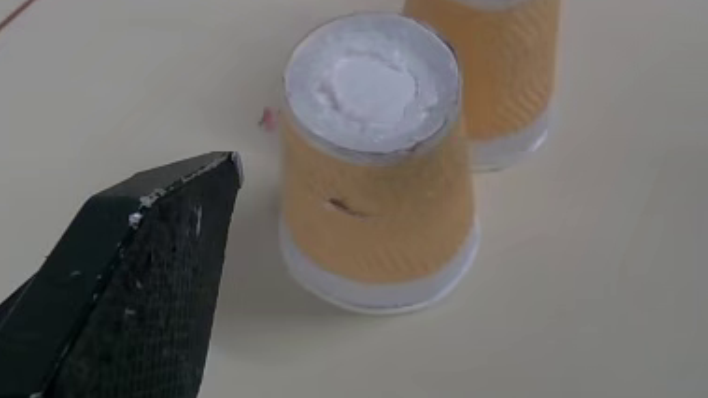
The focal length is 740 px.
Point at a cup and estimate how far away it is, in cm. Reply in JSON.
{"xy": [380, 219], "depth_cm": 20.9}
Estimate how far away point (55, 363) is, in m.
0.058
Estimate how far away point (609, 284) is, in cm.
25.6
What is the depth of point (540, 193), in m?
0.277
